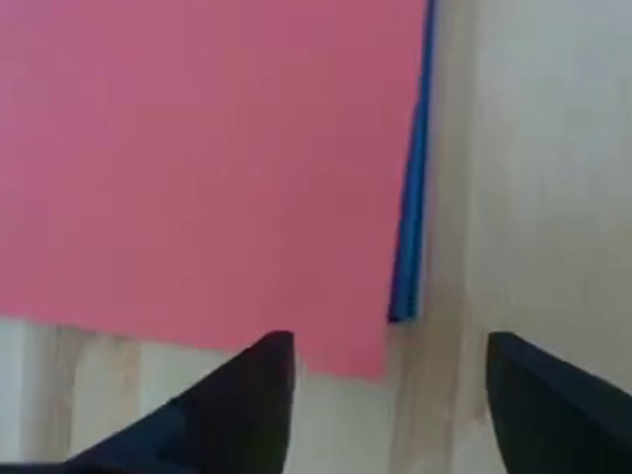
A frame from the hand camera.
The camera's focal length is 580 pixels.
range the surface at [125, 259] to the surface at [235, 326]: 4.0cm
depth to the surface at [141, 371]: 16.4cm
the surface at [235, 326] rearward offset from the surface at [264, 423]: 8.3cm
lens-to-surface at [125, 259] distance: 16.5cm
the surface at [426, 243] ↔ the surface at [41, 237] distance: 11.8cm
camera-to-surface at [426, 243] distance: 13.6cm
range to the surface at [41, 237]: 17.9cm
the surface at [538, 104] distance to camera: 12.7cm
